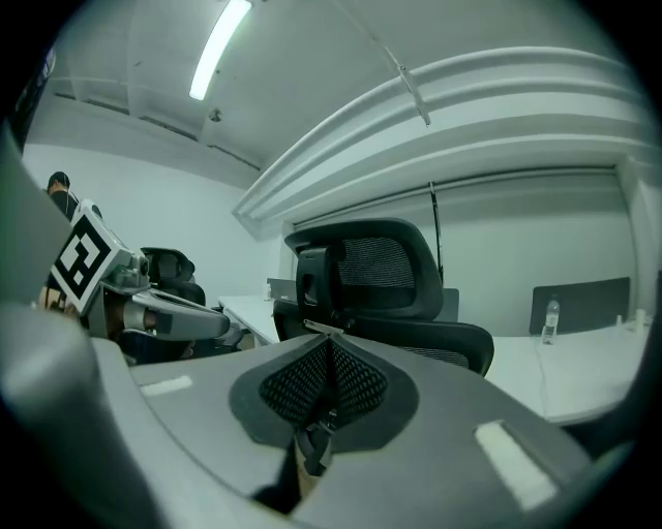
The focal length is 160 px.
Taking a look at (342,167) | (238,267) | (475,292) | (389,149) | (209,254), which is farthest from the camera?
(238,267)

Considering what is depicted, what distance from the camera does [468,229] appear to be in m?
0.845

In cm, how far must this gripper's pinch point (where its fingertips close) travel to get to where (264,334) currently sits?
80.7

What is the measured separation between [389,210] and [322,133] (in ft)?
2.591

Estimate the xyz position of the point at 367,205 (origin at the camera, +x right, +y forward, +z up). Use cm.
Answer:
(33.1, 138.4, 51.8)

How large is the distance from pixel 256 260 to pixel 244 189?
4.084ft

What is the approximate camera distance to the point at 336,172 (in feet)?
4.249

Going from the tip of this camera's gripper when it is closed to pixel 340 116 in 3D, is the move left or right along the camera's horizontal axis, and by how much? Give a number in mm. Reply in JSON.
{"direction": "right", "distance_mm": 60}

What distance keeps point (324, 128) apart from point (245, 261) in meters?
2.126

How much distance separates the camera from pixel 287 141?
2088 millimetres

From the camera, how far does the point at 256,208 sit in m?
2.066

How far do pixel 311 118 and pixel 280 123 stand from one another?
1.570 feet

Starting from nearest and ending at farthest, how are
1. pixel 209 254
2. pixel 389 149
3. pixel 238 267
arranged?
pixel 389 149
pixel 209 254
pixel 238 267

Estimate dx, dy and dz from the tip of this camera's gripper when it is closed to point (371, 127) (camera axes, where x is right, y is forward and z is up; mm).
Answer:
(261, 698, 906)

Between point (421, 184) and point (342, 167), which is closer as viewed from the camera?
point (421, 184)

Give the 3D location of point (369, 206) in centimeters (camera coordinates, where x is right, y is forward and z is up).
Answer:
(34.9, 138.0, 50.7)

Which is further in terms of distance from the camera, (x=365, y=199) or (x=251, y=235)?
(x=251, y=235)

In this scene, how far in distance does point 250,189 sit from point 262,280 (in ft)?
4.284

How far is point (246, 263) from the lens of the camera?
2.281 metres

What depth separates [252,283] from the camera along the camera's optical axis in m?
2.313

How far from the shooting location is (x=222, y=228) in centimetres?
203.9

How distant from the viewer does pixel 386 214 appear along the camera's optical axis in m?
1.272

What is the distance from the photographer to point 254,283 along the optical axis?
2341 millimetres

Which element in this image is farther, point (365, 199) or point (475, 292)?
point (365, 199)

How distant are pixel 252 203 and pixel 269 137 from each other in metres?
1.204

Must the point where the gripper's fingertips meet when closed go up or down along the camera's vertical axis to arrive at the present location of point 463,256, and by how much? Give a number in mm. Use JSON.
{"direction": "up", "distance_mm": 80}

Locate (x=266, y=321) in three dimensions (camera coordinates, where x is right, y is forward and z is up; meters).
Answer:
(-0.434, 0.953, -0.404)
